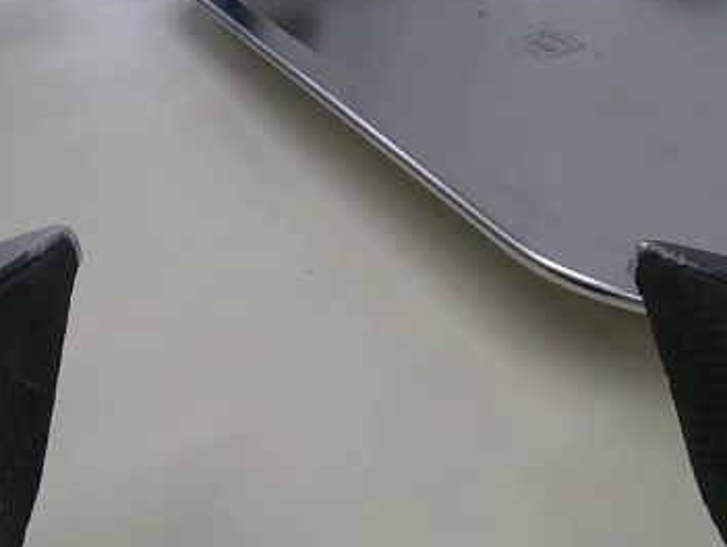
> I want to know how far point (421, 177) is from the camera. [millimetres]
184 mm
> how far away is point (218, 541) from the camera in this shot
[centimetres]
13 cm
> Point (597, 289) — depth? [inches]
6 in
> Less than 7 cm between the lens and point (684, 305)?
nope
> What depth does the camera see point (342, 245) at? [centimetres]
20 cm
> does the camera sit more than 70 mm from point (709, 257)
yep
